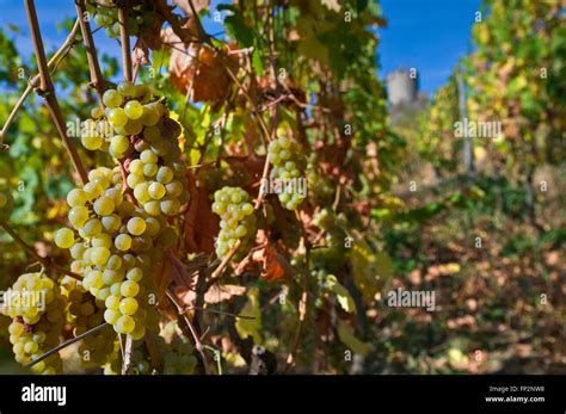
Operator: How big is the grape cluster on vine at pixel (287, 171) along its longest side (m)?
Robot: 0.086 m
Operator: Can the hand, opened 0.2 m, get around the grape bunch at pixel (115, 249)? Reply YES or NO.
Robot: YES
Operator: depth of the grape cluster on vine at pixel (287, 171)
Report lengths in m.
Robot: 1.040 m
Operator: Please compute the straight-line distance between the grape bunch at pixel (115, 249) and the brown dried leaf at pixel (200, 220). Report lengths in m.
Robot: 0.274 m
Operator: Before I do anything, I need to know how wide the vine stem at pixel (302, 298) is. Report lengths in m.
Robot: 0.008 m
